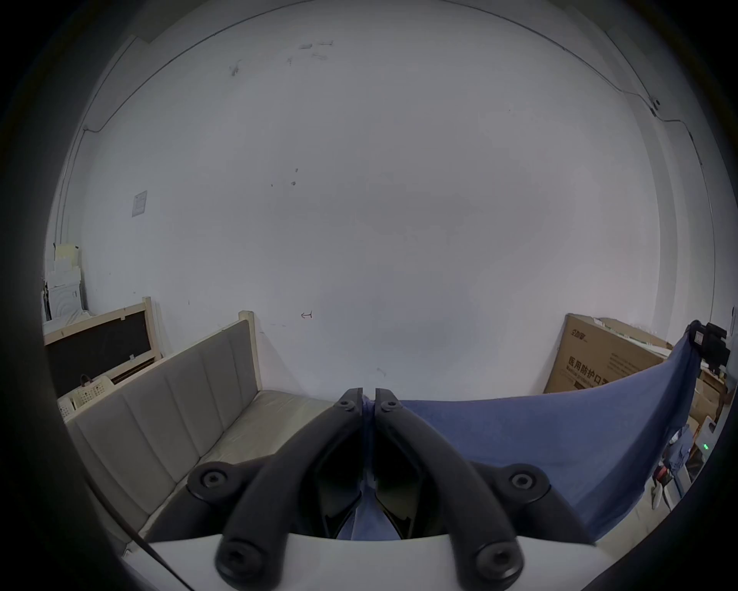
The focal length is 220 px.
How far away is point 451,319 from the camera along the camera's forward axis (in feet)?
2.743

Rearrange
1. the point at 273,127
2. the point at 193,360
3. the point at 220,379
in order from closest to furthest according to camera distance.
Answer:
1. the point at 193,360
2. the point at 220,379
3. the point at 273,127

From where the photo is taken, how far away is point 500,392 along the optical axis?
886 mm

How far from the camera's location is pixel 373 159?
74.0 centimetres

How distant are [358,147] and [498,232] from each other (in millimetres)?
650

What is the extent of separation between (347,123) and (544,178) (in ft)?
2.982

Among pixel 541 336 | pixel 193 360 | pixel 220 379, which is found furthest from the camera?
pixel 541 336

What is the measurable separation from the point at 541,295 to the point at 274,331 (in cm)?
121.4

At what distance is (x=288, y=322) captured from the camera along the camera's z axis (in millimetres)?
883

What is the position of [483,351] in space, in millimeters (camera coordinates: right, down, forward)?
(498, 240, 853)

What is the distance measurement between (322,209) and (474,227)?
0.596 m

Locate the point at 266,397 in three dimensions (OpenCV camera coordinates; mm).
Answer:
(-480, 470, 871)

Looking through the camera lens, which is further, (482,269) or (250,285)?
(250,285)

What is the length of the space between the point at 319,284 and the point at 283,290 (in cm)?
16.2

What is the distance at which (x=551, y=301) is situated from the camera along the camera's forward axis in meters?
0.790

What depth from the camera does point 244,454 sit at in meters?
0.523

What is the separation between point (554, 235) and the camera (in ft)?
2.397

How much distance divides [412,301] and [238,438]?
2.783 ft

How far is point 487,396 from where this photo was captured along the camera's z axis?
2.927 feet

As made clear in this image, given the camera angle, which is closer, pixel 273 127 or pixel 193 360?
pixel 193 360

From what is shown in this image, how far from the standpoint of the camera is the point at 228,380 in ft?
2.199

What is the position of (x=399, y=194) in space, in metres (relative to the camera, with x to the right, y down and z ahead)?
(0.113, -0.385, 0.761)

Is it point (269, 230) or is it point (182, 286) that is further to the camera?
point (182, 286)
